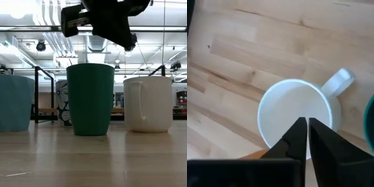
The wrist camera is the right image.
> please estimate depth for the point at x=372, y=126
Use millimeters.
~163 mm
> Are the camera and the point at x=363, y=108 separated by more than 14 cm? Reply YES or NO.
YES
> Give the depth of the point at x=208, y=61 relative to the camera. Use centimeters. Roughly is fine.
~37 cm
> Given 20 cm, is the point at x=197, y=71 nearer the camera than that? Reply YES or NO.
NO
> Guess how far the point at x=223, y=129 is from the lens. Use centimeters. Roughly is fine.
~34 cm
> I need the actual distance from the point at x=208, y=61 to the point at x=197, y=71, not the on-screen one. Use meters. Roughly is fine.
~0.04 m
